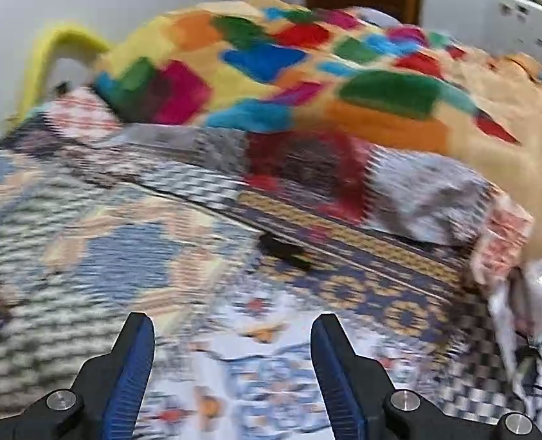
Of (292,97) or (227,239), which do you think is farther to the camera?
(292,97)

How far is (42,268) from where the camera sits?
41.9cm

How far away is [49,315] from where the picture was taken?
367 millimetres

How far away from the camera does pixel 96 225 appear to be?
473 millimetres

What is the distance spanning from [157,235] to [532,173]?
504mm

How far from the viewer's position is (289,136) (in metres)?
0.57

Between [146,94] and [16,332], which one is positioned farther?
[146,94]

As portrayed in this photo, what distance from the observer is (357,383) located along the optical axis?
91 mm

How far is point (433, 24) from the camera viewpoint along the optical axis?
174.2 cm

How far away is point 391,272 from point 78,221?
1.290 feet

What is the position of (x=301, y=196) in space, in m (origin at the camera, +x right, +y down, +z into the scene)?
(0.044, -0.034, 0.569)

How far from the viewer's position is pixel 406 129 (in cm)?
52.0

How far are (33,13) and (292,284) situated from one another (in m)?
1.33

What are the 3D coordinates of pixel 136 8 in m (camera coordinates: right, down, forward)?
(-0.555, -0.922, 1.467)

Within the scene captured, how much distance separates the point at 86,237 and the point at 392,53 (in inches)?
31.39

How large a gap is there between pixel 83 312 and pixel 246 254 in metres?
0.19

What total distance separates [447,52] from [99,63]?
0.89m

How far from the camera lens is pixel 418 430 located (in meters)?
0.07

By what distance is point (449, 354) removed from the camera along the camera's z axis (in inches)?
14.79

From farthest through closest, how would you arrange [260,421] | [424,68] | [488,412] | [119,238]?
1. [424,68]
2. [119,238]
3. [488,412]
4. [260,421]

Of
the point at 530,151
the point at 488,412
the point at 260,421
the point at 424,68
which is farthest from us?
the point at 424,68

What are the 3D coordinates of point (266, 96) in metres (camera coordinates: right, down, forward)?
(-0.005, -0.218, 0.680)
